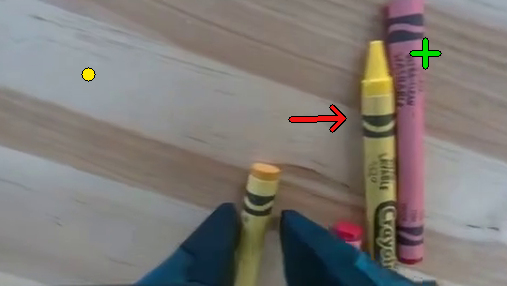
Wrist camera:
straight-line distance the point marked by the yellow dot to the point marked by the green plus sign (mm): 94
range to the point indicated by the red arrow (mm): 103
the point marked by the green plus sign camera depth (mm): 101
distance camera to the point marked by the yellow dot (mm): 94
